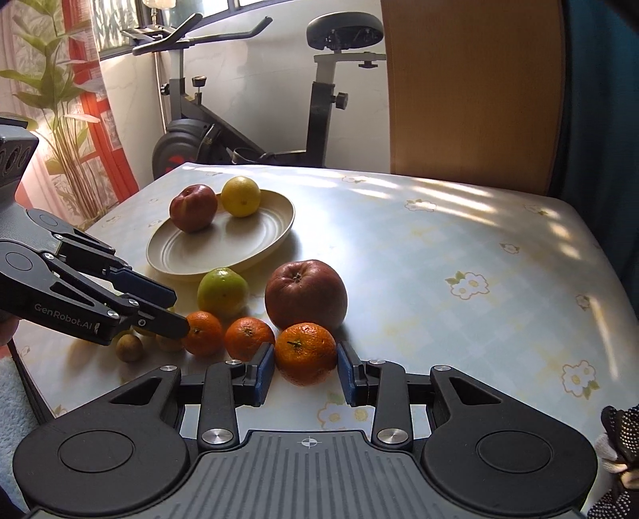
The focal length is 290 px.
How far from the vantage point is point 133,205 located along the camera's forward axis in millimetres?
544

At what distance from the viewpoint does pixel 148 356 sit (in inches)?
9.79

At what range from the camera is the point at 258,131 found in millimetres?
1203

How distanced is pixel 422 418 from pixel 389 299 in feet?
0.42

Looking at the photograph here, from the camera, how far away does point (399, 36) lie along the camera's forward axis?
0.34 meters

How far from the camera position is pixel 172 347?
0.782ft

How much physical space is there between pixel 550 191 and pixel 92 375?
2.428 feet

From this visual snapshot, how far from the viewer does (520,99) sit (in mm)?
324

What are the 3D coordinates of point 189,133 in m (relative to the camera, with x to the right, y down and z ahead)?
(-0.441, -0.557, 0.980)

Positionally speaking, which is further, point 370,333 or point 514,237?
point 514,237

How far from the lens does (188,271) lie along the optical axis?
0.33m

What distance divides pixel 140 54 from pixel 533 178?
42.85 inches

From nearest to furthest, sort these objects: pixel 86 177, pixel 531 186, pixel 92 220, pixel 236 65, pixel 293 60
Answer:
pixel 531 186
pixel 86 177
pixel 92 220
pixel 293 60
pixel 236 65

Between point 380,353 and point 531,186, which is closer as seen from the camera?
point 380,353

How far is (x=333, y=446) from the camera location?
0.05 meters

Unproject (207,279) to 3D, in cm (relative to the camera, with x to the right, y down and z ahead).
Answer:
(-8.8, 0.0, 25.7)

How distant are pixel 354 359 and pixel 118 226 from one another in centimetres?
54.0

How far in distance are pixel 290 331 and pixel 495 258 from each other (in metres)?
0.27

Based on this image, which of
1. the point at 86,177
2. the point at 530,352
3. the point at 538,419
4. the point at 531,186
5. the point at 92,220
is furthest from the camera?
the point at 92,220

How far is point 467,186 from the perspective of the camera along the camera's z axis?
43.2 cm

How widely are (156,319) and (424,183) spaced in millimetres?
439

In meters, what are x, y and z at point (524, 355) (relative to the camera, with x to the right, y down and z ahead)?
(0.184, 0.063, 0.194)

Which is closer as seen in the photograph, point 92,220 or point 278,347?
point 278,347
